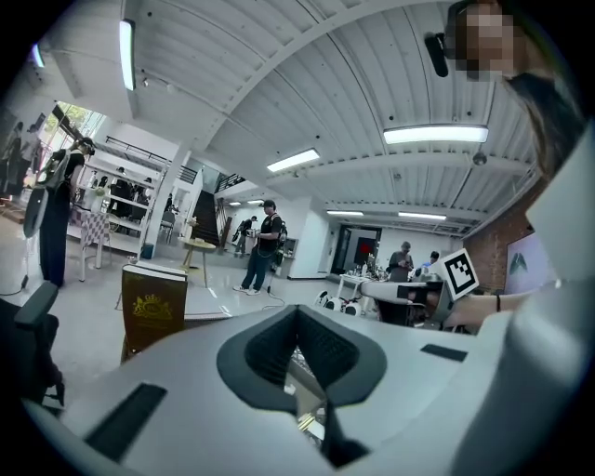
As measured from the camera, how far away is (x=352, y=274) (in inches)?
103.66

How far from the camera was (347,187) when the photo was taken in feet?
11.18

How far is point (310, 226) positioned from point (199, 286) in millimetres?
3437

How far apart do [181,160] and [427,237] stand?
24.386 feet

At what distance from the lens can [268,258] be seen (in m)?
2.39

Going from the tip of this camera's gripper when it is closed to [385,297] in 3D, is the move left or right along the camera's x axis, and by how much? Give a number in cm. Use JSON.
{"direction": "right", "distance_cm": 12.8}

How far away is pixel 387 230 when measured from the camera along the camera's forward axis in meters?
4.68

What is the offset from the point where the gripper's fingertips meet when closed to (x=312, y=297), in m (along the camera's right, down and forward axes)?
(0.370, 1.329, 2.907)

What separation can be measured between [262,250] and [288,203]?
289.6 centimetres

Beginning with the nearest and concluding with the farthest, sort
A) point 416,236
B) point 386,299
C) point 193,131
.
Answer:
point 386,299 → point 193,131 → point 416,236

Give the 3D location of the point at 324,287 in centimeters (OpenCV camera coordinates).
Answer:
(90.1, 159.3, 420.7)

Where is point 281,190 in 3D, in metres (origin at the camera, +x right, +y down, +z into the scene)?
(-0.488, -1.538, 4.447)

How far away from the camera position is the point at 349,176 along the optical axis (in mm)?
2909

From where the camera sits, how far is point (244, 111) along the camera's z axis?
1.70 m

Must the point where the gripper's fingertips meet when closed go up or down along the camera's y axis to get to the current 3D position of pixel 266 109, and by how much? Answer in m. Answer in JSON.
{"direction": "up", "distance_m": 1.954}

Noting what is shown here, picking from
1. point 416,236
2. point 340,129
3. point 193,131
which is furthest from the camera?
point 416,236

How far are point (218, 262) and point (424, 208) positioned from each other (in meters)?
5.65

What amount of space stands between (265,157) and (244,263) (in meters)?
2.93

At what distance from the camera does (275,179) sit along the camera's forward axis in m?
3.71

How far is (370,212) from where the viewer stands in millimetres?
4093

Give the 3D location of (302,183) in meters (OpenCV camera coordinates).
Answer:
(0.181, -1.500, 3.786)

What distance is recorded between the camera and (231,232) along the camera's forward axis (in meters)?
5.21

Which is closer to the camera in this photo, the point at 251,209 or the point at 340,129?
the point at 340,129

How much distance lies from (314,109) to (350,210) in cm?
292.2

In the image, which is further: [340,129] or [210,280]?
[210,280]

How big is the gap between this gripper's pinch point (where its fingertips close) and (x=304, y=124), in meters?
2.48

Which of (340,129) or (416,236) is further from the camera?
(416,236)
